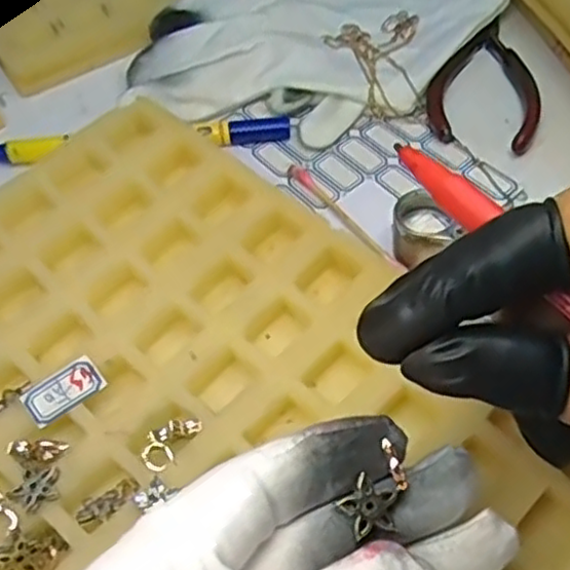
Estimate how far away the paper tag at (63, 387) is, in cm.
22.4
